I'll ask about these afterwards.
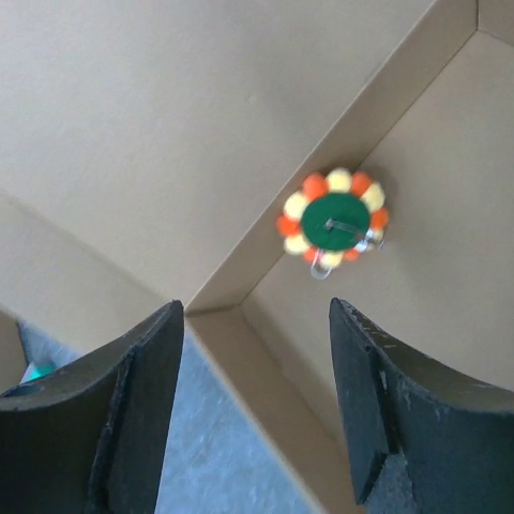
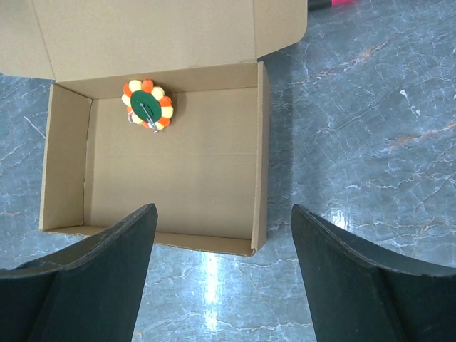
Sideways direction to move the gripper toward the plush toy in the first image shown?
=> Right.
